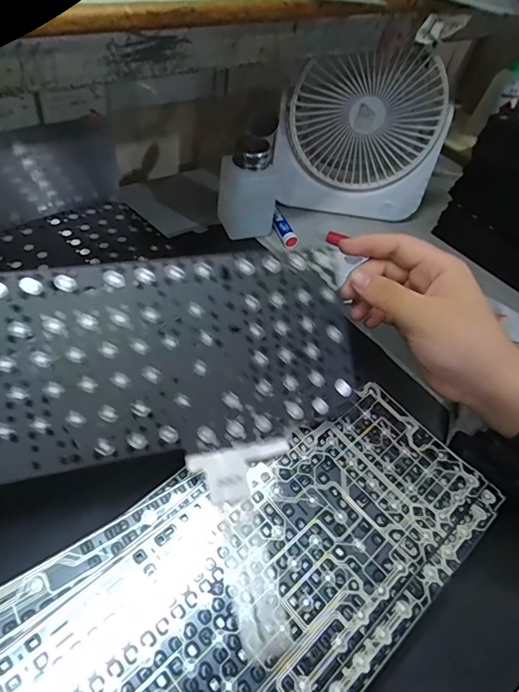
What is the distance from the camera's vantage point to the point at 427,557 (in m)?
0.280

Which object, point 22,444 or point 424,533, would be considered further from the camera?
point 424,533

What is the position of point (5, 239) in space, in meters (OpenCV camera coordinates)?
(-0.243, -0.102, 0.436)

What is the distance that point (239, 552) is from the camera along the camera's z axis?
0.269 meters

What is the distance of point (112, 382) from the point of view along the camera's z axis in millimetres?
278

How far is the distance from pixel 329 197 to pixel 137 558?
463mm

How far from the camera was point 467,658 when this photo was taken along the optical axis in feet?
0.888

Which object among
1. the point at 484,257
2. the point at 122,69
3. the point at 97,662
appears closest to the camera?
the point at 97,662

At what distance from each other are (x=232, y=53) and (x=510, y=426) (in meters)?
0.303

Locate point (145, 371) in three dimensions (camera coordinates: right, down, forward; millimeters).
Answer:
(-71, 16, 284)

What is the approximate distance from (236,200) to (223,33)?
239 millimetres

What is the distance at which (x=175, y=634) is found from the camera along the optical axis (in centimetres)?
23.9

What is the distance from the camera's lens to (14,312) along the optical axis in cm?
26.7

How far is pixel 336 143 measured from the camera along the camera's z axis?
54.3 cm

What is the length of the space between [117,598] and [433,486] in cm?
21.1

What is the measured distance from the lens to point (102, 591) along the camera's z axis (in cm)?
24.7

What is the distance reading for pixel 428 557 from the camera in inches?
11.04

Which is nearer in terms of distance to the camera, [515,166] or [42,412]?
[42,412]

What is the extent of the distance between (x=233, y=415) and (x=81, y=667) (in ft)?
0.498

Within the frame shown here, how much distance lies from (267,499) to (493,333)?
0.184 m

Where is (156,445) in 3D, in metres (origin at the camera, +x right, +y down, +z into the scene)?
(-0.064, 0.061, 0.280)

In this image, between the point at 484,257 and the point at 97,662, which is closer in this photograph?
the point at 97,662

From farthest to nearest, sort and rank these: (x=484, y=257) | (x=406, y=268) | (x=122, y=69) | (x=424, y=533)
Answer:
(x=484, y=257) > (x=406, y=268) > (x=424, y=533) > (x=122, y=69)
